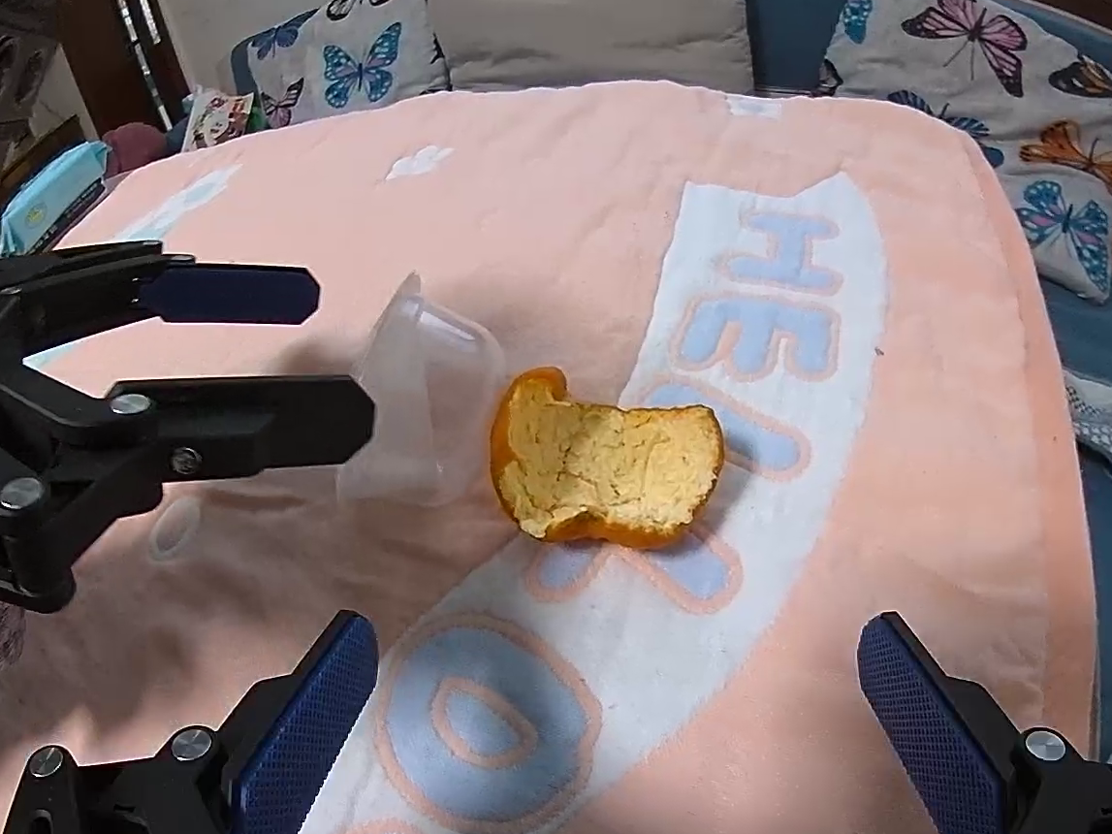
**Question:** Suppose the picture is mirrored top-to-bottom. Is the peel then to the left or right of the cup?
**Answer:** Right.

**Question:** Suppose the cup is to be moved into the peel's column of the photo. Is the needed shift toward the left?
**Answer:** No.

